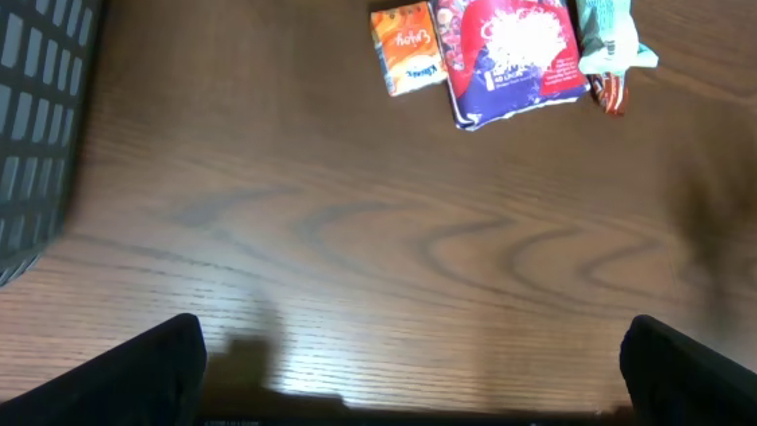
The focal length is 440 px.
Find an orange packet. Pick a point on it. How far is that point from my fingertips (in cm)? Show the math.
Where the fingertips would meet: at (407, 339), depth ~ 9.5 cm
Orange packet: at (404, 34), depth ~ 38.7 cm
Ahead = object depth - fingertip depth = 38.7 - 9.5 = 29.2 cm
Right of the fingertips ~ -0.6 cm
Down from the fingertips ~ -16.7 cm
Straight-line distance = sqrt(ahead**2 + right**2 + down**2) = sqrt(29.2**2 + (-0.6)**2 + (-16.7)**2) = 33.6 cm
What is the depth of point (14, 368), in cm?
34.2
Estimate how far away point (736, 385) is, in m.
0.063
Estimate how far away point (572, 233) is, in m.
0.474
